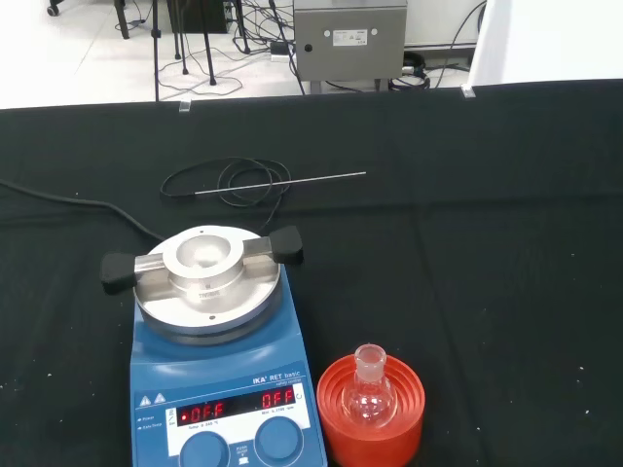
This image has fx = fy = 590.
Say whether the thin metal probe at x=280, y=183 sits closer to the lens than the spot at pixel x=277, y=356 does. no
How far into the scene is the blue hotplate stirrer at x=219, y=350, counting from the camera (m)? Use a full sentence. In this image, the depth of the blue hotplate stirrer at x=219, y=350 is roughly 0.547 m.
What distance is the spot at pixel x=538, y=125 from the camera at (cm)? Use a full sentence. The estimated depth of the spot at pixel x=538, y=125 from the camera is 96.2 cm.
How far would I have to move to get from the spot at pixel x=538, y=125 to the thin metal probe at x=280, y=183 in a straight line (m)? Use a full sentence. As the crow flies, the spot at pixel x=538, y=125 to the thin metal probe at x=280, y=183 is 0.435 m.
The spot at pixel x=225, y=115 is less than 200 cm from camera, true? yes
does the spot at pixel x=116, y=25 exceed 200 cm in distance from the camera yes
